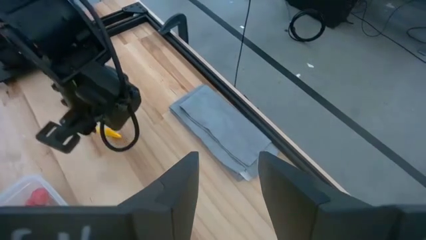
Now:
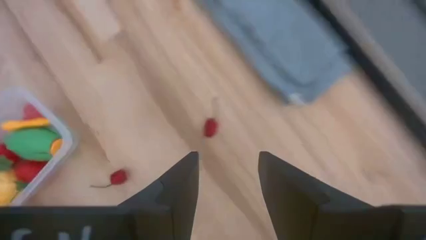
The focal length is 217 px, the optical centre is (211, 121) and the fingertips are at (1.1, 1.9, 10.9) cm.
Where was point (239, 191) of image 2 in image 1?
out of view
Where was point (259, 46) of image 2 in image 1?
[217, 142]
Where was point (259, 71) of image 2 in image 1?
[219, 159]
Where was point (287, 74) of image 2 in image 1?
[238, 159]
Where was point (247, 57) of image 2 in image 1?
[209, 149]
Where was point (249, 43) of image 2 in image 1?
[210, 140]
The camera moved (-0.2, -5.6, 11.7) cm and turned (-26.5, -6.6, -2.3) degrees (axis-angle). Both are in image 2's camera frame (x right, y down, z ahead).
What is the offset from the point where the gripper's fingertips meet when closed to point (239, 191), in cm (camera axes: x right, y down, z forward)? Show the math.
Same point in image 1: out of view, so can't triangulate
Depth ≈ 31.9 cm
Right of the camera = (x - centre x) * depth / focal length = (239 - 211) * 31.9 / 217 = 4.1 cm
Down from the camera = (y - centre y) * depth / focal length = (191 - 121) * 31.9 / 217 = 10.3 cm
From the fingertips = (right, down, depth) - fingertips = (4.1, 10.3, 31.9) - (1.1, 1.9, 10.9) = (3.0, 8.4, 21.0) cm
Between the fingers? no
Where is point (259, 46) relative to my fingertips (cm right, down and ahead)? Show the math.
Same point in image 1: (217, 142)
Lens distortion: small
With the camera's turn undone = (217, 142) rotated by (26.5, 6.6, 2.3) degrees = (245, 38)
Shift in x = 245 - 259 = -14 px
Pixels from centre = 245 - 211 = 34 px
Depth = (focal length * move right - pixels from centre * move ahead) / shift = (217 * (-0.2) - 34 * 11.7) / (-14) = (-43.4 - 397.8) / (-14) = -441.2 / (-14) = 31.5 cm
Right of the camera = (x - centre x) * depth / focal length = (259 - 211) * 31.5 / 217 = 7.0 cm
Down from the camera = (y - centre y) * depth / focal length = (46 - 121) * 31.5 / 217 = -10.9 cm
From the fingertips = (right, down, depth) - fingertips = (7.0, -10.9, 31.5) - (1.1, 1.9, 10.9) = (5.9, -12.8, 20.6) cm
Between the fingers? no
